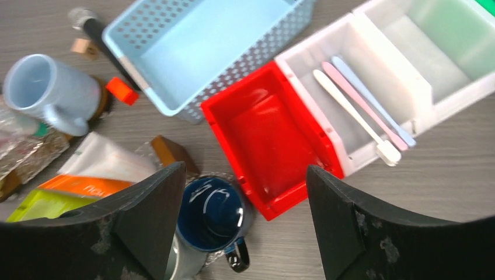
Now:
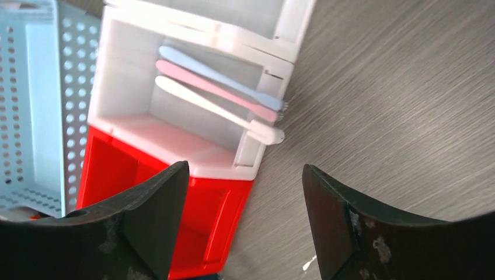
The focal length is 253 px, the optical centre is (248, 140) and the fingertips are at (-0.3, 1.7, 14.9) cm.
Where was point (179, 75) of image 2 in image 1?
[337, 79]
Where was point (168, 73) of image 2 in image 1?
[329, 73]
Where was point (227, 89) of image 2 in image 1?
[374, 111]
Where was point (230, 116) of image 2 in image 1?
[369, 128]
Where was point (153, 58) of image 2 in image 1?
[324, 59]
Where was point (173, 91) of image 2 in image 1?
[324, 85]
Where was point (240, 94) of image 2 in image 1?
[384, 120]
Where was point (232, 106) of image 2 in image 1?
[372, 122]
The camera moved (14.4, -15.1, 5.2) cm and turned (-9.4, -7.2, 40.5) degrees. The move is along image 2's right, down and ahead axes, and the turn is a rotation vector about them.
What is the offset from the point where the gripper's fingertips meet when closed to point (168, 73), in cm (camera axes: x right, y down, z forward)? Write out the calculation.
Same point in image 1: (329, 73)
Lens distortion: small
Without the rotation = (329, 73) rotated by (9.4, 7.2, -40.5) degrees = (284, -27)
Parallax in x = 284 - 168 = 116 px
Pixels from centre = 284 - 248 = 36 px
Depth = (focal length * move right - pixels from centre * move ahead) / parallax = (253 * 14.4 - 36 * 5.2) / 116 = (3643.2 - 187.2) / 116 = 3456 / 116 = 29.8 cm
Right of the camera = (x - centre x) * depth / focal length = (168 - 248) * 29.8 / 253 = -9.4 cm
Down from the camera = (y - centre y) * depth / focal length = (73 - 140) * 29.8 / 253 = -7.9 cm
From the fingertips = (right, down, depth) - fingertips = (-9.4, -7.9, 29.8) - (-0.3, 1.7, 14.9) = (-9.1, -9.6, 14.9) cm
If I closed now, would that point be between the fingertips? no
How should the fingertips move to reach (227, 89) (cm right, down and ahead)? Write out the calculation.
Same point in image 1: (374, 111)
Lens distortion: small
Without the rotation = (374, 111) rotated by (9.4, 7.2, -40.5) degrees = (351, -30)
Parallax in x = 351 - 227 = 124 px
Pixels from centre = 351 - 248 = 103 px
Depth = (focal length * move right - pixels from centre * move ahead) / parallax = (253 * 14.4 - 103 * 5.2) / 124 = (3643.2 - 535.6) / 124 = 3107.6 / 124 = 25.1 cm
Right of the camera = (x - centre x) * depth / focal length = (227 - 248) * 25.1 / 253 = -2.1 cm
Down from the camera = (y - centre y) * depth / focal length = (89 - 140) * 25.1 / 253 = -5.1 cm
From the fingertips = (right, down, depth) - fingertips = (-2.1, -5.1, 25.1) - (-0.3, 1.7, 14.9) = (-1.8, -6.8, 10.2) cm
If I closed now, would that point be between the fingertips? no
